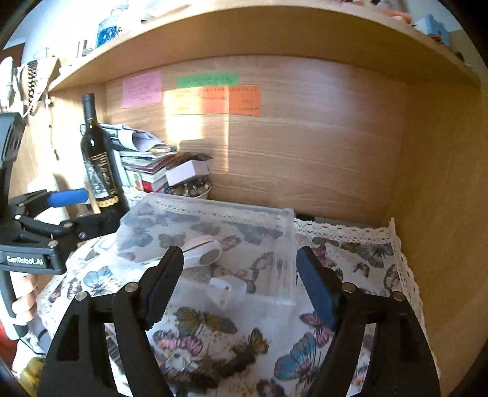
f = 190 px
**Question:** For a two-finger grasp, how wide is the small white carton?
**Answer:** About 0.038 meters.

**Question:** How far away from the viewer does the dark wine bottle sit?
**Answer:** About 0.285 meters.

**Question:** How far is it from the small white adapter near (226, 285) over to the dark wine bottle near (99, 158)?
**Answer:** About 0.325 meters.

